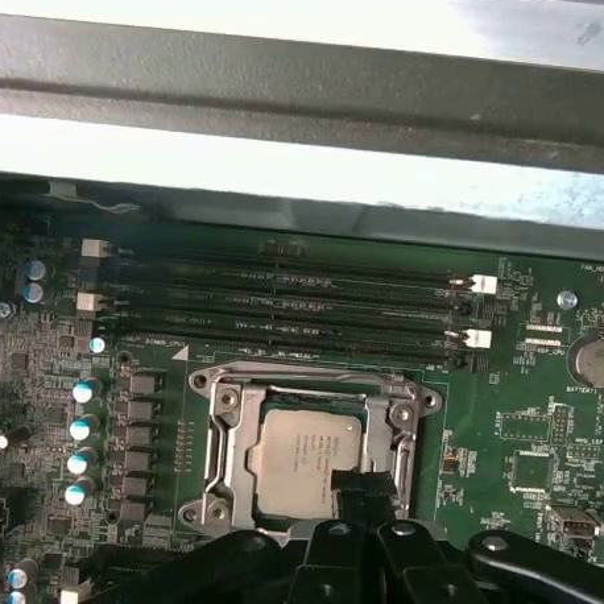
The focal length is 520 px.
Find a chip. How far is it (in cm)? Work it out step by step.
Pixel: (306, 445)
Endpoints: (249, 459), (351, 469)
Span in pixels = sqrt((351 - 249)^2 + (469 - 459)^2) = 102 px
True span: about 4.2 cm
Depth = focal length * true span / span in pixels = 520 * 4.2 / 102 = 21.4 cm
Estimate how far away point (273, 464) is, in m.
0.209
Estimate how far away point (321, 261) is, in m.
0.214
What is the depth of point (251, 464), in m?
0.211
